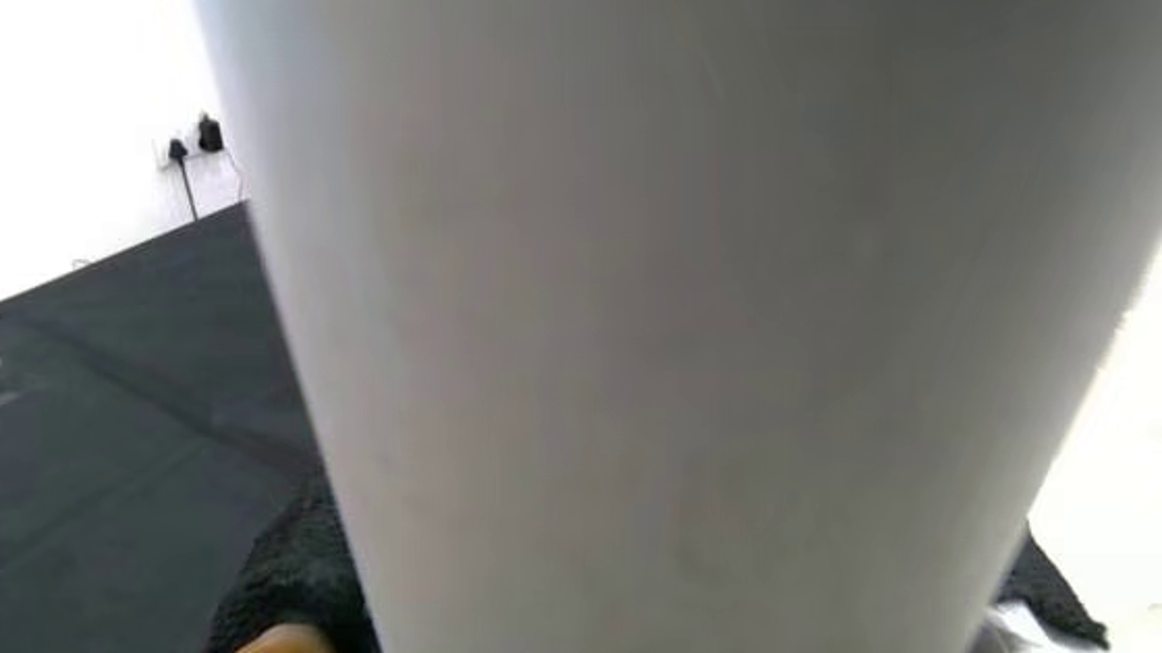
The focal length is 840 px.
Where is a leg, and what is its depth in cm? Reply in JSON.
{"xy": [679, 299], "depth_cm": 4.6}
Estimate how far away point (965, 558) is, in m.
0.06
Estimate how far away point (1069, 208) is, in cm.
4.6
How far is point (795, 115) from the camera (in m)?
0.04
